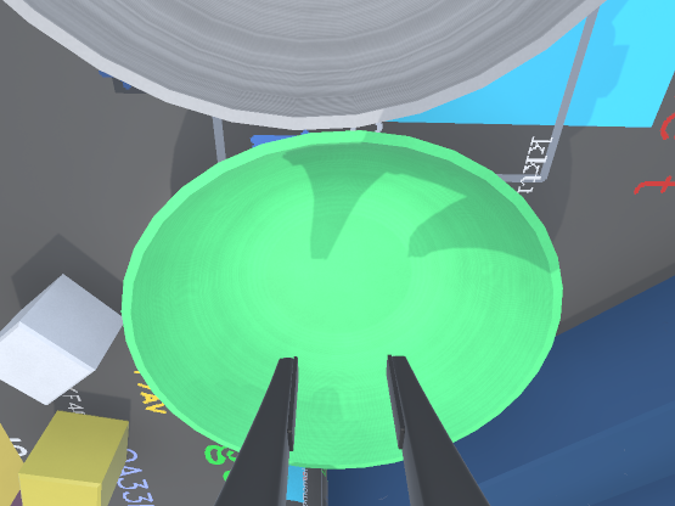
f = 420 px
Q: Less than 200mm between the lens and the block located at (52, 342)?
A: yes
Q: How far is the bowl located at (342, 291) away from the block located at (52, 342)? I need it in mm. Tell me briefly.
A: Approximately 115mm.
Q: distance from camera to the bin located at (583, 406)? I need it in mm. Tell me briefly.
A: 181mm.
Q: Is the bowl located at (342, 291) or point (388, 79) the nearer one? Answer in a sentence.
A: Pretty sure it's point (388, 79).
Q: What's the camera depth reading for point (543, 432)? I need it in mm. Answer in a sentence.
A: It's roughly 184mm from the lens.
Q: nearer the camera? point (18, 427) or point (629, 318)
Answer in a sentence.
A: Point (629, 318) is in front.
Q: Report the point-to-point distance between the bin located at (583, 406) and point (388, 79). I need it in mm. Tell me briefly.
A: Straight line: 161mm.
